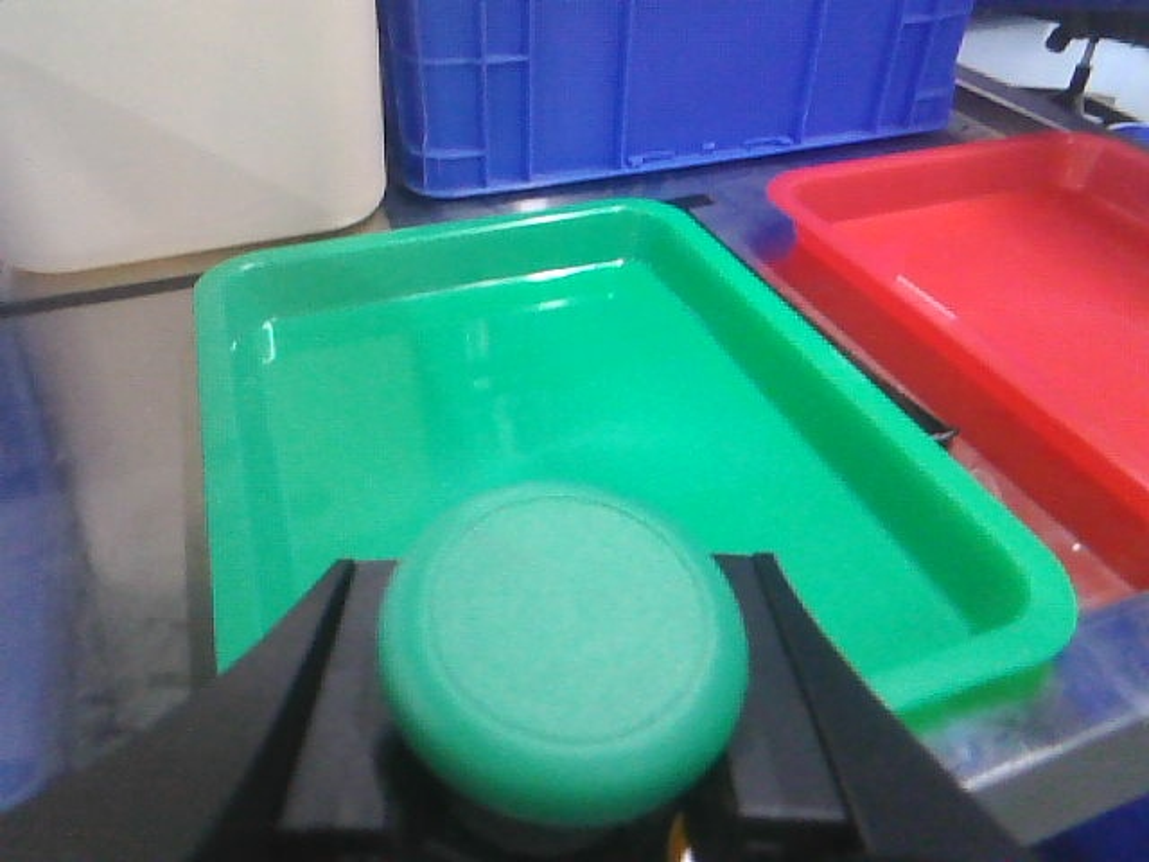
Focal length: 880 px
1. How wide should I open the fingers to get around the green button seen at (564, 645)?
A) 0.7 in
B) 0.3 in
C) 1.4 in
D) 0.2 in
C
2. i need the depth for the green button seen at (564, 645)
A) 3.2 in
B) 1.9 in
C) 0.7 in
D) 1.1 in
A
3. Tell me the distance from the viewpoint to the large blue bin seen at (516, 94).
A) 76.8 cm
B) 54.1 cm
B
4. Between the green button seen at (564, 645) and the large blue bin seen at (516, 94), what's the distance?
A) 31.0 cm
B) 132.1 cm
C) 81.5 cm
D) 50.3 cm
D
